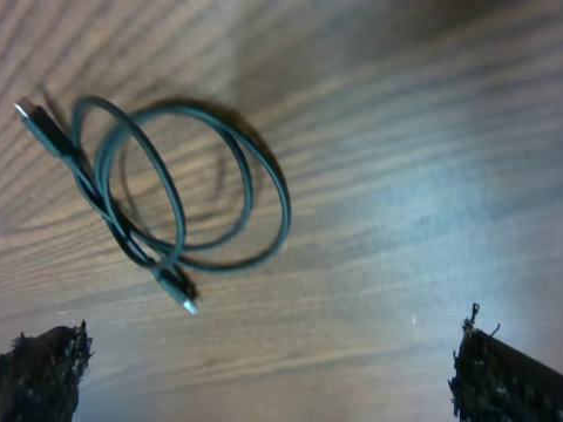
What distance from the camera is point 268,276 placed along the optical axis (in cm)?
21.9

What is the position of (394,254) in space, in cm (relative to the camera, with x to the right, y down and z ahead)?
(5.4, 2.1, 18.4)

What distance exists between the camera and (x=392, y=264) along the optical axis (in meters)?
0.189

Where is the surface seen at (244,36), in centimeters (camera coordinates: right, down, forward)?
(-1.4, -6.4, 13.9)

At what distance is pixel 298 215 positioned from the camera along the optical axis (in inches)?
7.27

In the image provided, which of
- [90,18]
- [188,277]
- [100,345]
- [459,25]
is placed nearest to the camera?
[459,25]

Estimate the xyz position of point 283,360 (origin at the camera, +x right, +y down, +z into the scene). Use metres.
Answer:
(0.001, 0.107, 0.273)

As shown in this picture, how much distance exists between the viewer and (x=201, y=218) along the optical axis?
8.04 inches

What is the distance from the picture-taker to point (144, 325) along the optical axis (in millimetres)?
296

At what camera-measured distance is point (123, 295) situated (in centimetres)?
27.7

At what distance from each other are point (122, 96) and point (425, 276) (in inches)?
6.53

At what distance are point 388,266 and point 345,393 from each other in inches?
5.47

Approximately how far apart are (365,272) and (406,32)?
116 mm

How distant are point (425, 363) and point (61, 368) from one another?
8.25 inches

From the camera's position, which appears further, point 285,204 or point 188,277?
point 188,277

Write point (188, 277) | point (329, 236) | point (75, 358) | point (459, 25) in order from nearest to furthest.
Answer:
point (75, 358)
point (459, 25)
point (329, 236)
point (188, 277)

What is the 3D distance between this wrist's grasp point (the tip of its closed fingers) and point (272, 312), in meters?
0.148

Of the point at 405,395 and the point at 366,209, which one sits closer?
the point at 366,209

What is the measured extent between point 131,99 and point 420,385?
0.788ft

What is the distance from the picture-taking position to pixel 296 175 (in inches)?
6.72

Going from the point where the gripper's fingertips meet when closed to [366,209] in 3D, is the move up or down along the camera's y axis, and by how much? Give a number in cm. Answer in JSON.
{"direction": "up", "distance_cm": 3.5}

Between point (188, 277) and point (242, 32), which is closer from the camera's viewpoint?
point (242, 32)

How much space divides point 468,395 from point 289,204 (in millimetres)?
110

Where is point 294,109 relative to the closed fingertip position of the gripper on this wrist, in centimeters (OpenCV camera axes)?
(0.7, -7.5, 5.6)

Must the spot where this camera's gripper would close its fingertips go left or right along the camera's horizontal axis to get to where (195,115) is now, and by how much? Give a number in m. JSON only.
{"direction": "left", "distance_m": 0.035}

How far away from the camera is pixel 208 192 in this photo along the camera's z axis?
0.191 metres

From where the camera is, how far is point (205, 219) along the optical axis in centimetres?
20.3
